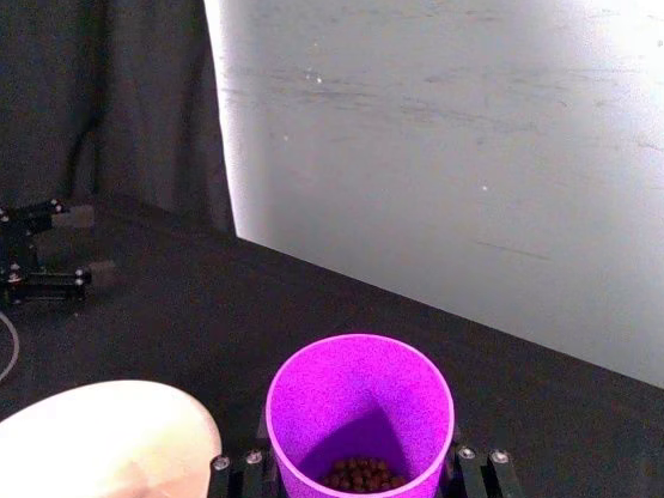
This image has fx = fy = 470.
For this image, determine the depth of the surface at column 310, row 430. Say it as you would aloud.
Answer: Seventeen centimetres
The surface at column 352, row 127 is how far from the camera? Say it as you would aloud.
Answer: Eighty-four centimetres
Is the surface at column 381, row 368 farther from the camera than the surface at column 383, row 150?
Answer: No
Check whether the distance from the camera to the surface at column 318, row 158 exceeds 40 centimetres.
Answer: Yes
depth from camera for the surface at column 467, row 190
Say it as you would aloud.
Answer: Seventy-five centimetres
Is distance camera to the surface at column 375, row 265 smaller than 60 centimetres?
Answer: No
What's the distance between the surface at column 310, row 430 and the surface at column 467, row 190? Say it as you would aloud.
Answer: Sixty-four centimetres
